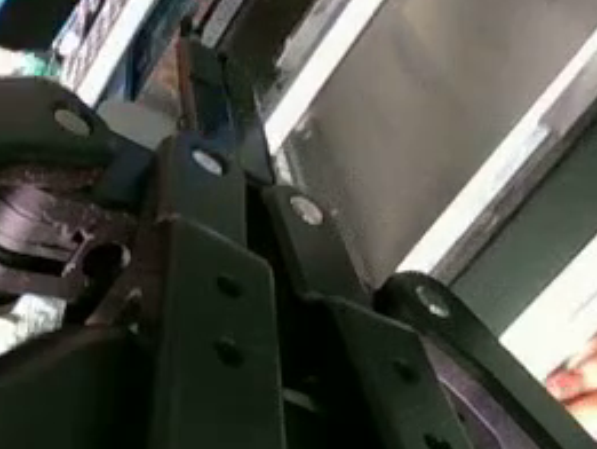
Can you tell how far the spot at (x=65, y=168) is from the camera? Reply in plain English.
The depth is 10.6 centimetres.
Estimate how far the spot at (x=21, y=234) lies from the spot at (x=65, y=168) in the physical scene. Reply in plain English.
Close to 1.0 centimetres.
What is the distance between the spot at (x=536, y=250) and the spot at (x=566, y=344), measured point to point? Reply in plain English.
Estimated: 27.3 centimetres.
